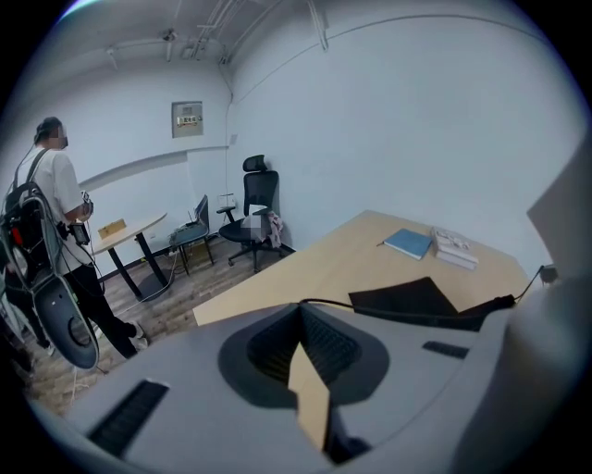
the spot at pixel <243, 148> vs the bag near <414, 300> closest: The bag near <414, 300>
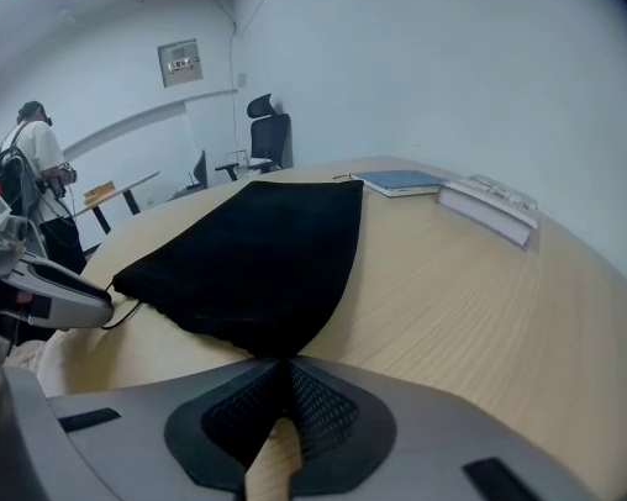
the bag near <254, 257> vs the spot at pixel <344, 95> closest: The bag near <254, 257>
